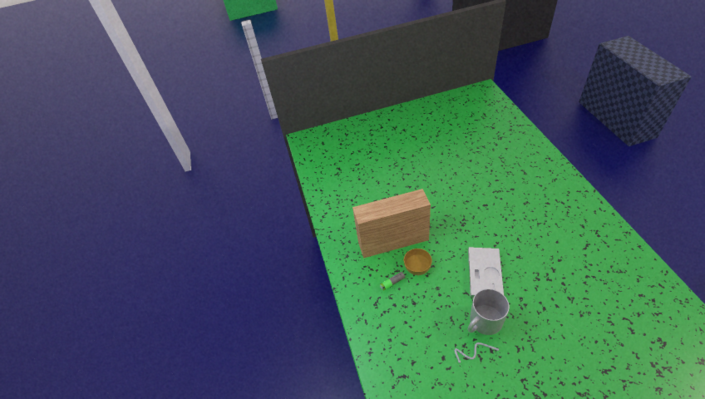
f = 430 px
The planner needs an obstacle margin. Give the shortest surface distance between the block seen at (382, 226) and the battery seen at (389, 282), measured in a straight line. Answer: 3.0 inches
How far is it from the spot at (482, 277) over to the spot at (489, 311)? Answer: 3.3 inches
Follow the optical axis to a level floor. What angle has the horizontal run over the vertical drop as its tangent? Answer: 42°
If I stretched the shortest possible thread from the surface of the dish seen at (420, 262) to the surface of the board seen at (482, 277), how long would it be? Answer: 3.7 inches
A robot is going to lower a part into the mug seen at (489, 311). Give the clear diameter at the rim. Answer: 2.9 inches
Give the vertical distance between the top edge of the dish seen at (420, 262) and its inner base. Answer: 0.9 inches
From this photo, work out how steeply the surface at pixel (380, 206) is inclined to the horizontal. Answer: 0°
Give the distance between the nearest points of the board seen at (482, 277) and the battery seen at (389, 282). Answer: 6.2 inches
